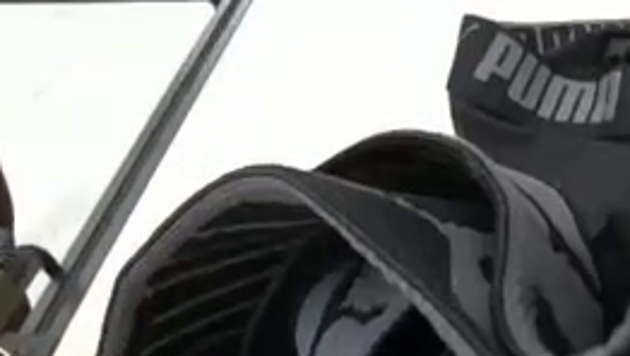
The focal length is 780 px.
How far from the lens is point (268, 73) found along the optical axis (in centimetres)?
42.5

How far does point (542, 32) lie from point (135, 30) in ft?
5.090

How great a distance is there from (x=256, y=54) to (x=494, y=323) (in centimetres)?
37.2

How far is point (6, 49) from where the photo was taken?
1898 millimetres

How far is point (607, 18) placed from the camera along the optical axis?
0.381m

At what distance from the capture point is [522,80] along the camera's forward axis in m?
0.341

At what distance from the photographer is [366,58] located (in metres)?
0.411

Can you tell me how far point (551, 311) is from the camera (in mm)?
82

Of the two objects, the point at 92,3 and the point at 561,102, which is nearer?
the point at 561,102

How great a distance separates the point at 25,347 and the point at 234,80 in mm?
166

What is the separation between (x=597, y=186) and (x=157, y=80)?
1444 millimetres

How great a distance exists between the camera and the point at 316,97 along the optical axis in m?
0.400

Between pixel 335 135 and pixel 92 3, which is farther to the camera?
pixel 92 3

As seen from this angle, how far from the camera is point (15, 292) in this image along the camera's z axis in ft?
1.091

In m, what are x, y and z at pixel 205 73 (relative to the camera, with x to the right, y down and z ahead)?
(-0.055, -0.057, 0.438)

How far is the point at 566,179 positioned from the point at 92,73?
5.095ft

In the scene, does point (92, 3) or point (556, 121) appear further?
point (92, 3)

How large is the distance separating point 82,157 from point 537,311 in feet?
5.075

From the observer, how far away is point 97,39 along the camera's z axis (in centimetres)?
182.9

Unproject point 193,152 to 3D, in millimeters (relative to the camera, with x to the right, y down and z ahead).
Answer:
(-55, -13, 396)

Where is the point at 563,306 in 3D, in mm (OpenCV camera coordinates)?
(28, 15, 84)
